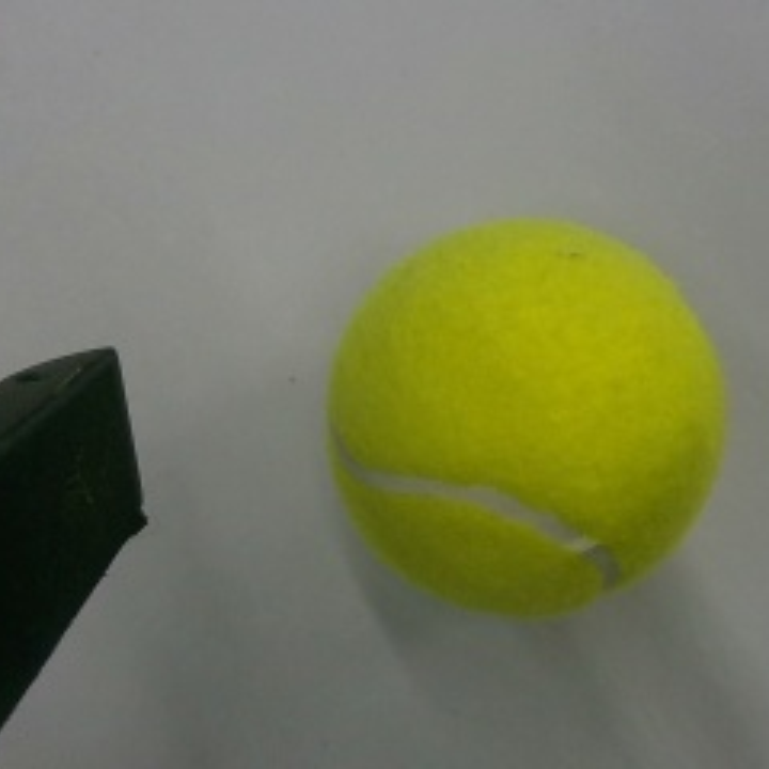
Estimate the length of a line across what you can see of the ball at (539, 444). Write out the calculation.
Real size ≈ 5.7 cm
Endpoints: (424, 252), (624, 584)
Apparent size = sqrt((624 - 424)^2 + (584 - 252)^2) = 388 px
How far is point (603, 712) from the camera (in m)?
0.14
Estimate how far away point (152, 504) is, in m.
0.15
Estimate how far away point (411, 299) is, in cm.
10.1
